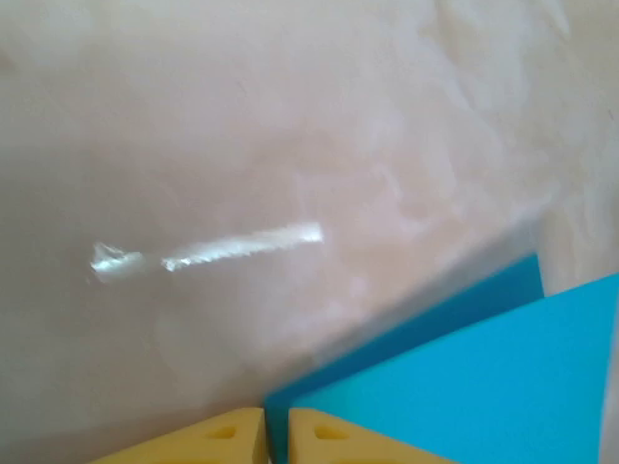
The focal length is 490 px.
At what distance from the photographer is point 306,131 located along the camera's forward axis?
99 millimetres

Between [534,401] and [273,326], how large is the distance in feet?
0.292

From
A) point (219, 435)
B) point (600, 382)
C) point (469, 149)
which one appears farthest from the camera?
point (600, 382)

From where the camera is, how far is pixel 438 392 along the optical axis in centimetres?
11.9

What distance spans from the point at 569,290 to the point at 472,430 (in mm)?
56

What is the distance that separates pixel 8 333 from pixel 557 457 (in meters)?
0.151

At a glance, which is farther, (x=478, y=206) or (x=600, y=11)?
(x=600, y=11)

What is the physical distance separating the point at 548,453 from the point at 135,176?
0.456 ft

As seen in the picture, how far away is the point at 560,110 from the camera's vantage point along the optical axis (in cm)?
15.0

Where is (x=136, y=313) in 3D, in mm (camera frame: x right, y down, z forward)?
(-29, 14, 79)

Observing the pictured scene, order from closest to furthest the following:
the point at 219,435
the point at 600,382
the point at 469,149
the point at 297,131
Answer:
the point at 219,435, the point at 297,131, the point at 469,149, the point at 600,382

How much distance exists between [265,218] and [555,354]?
0.104m

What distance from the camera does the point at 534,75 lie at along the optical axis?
0.470 feet

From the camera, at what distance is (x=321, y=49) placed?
0.333 feet

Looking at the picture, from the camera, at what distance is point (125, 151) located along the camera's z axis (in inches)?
3.09

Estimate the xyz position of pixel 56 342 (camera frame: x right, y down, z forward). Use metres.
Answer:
(-0.039, 0.017, 0.072)

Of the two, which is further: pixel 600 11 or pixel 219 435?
pixel 600 11

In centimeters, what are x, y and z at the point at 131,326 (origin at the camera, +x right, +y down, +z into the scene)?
(-2.9, 1.6, 7.9)

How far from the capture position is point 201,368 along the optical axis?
0.280 ft

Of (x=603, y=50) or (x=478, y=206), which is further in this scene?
(x=603, y=50)

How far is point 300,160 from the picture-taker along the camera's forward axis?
3.87 inches

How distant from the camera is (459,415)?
123 mm
